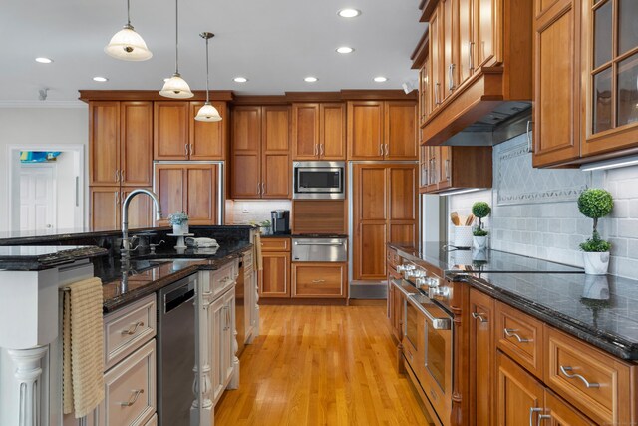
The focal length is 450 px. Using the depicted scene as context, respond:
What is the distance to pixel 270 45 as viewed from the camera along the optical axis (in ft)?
13.6

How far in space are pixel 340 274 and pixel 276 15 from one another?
3.21 m

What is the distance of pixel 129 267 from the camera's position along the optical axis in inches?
85.0

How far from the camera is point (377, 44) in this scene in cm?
412

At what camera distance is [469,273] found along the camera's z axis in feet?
6.31

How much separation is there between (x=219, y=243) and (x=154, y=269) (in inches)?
79.2

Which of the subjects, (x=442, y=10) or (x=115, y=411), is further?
(x=442, y=10)

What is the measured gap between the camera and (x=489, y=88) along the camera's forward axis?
1941 millimetres

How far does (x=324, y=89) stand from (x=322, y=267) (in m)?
2.24

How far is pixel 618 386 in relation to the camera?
2.94 ft

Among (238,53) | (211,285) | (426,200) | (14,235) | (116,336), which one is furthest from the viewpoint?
(426,200)

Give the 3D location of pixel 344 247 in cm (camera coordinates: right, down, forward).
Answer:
(32, 44, 564)

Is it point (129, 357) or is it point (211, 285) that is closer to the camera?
point (129, 357)

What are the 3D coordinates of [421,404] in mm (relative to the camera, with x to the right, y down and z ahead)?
(615, 1152, 2703)

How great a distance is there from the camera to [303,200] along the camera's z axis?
6.00 metres

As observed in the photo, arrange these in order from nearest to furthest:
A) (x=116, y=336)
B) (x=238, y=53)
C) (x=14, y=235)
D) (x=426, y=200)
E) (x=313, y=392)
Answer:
(x=116, y=336) → (x=14, y=235) → (x=313, y=392) → (x=238, y=53) → (x=426, y=200)

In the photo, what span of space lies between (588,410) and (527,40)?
59.1 inches

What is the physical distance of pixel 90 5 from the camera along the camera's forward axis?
3.37 metres

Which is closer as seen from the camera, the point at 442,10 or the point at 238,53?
the point at 442,10

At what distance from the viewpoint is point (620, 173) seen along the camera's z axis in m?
1.81

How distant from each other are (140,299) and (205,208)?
424cm

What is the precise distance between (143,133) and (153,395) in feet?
15.3

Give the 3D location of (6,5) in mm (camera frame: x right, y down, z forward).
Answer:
(-2339, -1552, 3361)
